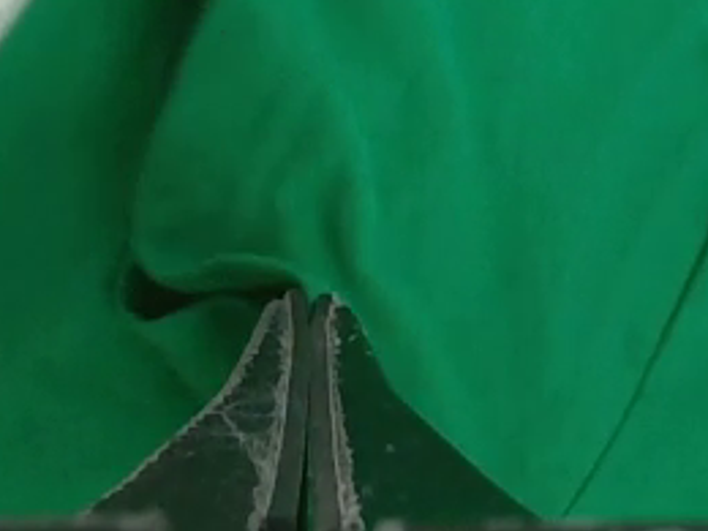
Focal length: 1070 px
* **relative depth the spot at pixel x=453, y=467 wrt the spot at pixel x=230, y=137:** -70 millimetres
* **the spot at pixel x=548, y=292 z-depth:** 216 millimetres
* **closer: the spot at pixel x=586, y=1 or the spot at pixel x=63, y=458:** the spot at pixel x=63, y=458
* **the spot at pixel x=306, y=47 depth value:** 167 millimetres
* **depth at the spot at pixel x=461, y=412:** 201 millimetres
